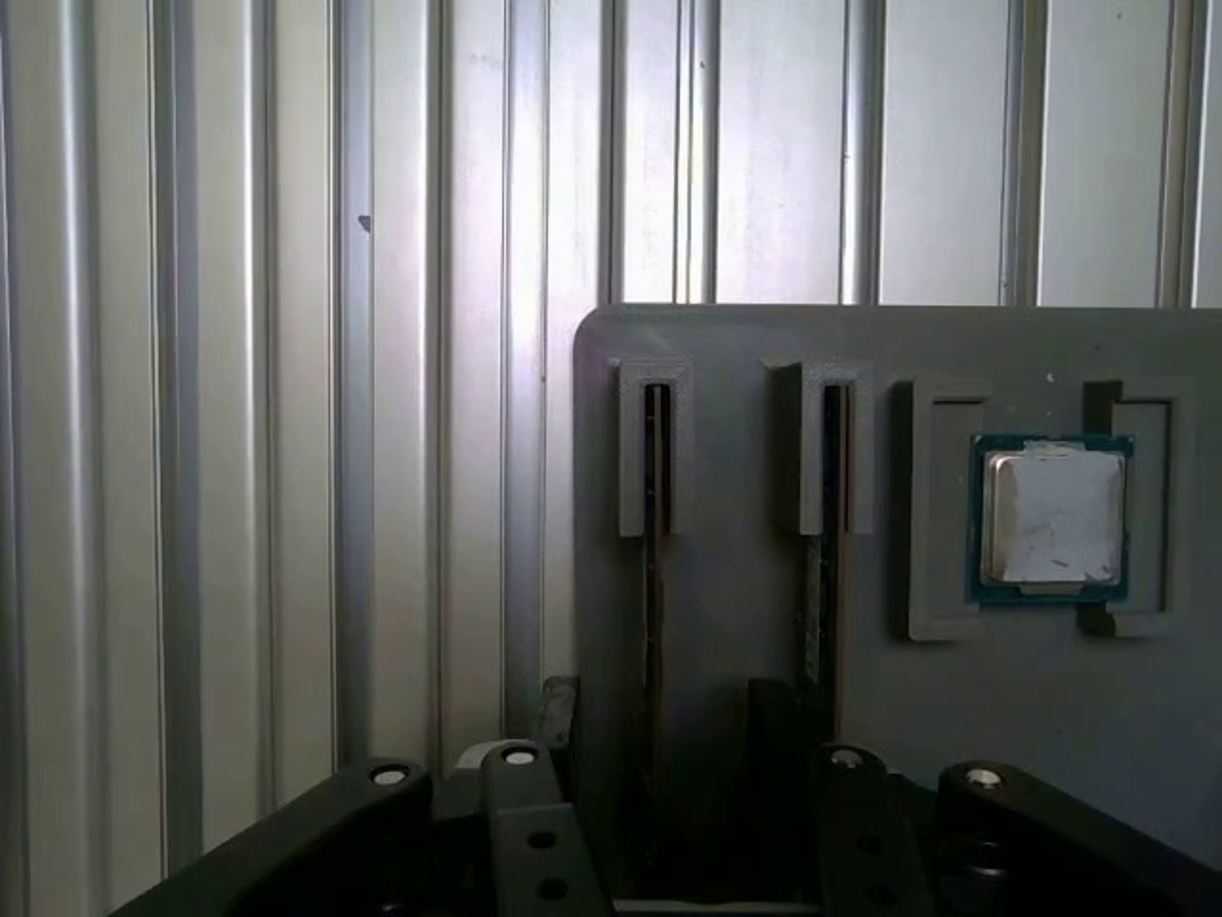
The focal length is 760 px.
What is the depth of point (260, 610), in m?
0.176
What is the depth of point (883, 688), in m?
0.175
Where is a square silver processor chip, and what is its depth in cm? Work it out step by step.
Position in the image: (1054, 495)
Endpoints: (1051, 591), (1056, 442)
Apparent span = sqrt((1056 - 1051)^2 + (591 - 442)^2) = 149 px
Actual span ≈ 3.3 cm
Depth = focal length * actual span / apparent span = 760 * 3.3 / 149 = 16.8 cm
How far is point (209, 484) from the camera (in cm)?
17.4
